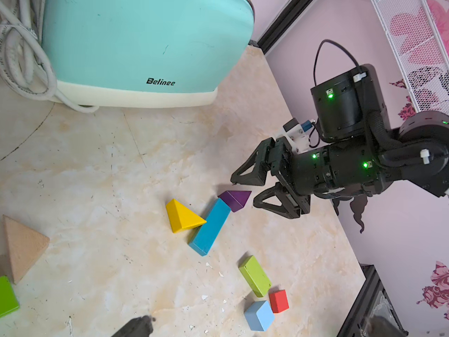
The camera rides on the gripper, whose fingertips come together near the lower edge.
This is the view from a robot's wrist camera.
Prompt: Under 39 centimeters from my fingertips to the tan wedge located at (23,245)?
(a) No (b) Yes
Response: (b) Yes

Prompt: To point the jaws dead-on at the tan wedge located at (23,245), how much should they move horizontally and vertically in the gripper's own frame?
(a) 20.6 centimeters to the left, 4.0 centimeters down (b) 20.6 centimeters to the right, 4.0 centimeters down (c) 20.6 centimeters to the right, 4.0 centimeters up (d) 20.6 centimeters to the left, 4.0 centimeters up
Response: (a) 20.6 centimeters to the left, 4.0 centimeters down

